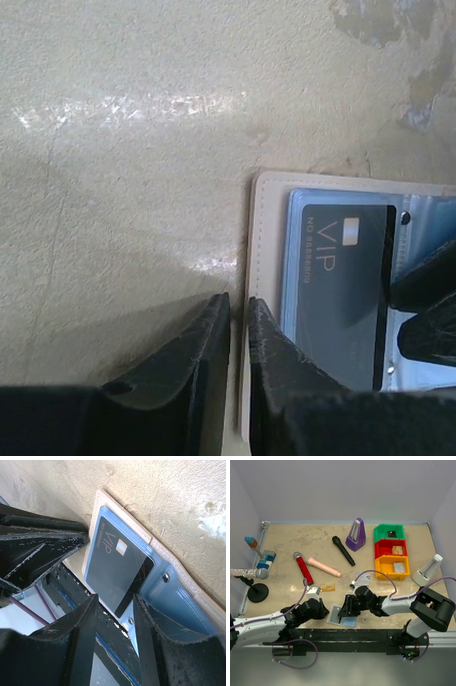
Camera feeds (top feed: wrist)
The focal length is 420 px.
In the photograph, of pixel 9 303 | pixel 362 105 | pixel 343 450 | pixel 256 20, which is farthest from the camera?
pixel 362 105

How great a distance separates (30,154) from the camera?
120 millimetres

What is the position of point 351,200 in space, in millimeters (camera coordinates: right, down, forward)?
(50, -11, 167)

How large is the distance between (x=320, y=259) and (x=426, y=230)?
0.202 feet

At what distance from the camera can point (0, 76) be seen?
0.115m

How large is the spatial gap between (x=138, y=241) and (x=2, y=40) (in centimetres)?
6.5

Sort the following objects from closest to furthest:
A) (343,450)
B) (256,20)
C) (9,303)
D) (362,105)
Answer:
(343,450), (9,303), (256,20), (362,105)

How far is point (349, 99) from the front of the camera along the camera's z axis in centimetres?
16.6

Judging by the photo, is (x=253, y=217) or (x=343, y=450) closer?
(x=343, y=450)

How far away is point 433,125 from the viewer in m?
0.189

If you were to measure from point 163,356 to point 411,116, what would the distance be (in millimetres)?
154

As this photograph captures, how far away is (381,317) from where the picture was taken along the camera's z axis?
0.590 feet

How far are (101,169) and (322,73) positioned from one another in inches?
3.57

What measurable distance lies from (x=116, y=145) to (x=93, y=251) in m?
0.033

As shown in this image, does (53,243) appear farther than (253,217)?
No

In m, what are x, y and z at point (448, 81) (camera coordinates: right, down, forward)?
(0.104, -0.069, 0.190)

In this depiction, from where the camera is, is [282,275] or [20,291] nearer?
[20,291]

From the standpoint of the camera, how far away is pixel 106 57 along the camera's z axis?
12.5 centimetres

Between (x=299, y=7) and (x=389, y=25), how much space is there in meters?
0.046

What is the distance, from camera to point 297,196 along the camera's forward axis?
0.508ft

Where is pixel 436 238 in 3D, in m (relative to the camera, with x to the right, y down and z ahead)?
(0.097, 0.005, 0.187)

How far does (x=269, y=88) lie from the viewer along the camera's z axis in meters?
0.150

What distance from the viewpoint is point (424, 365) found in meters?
0.195
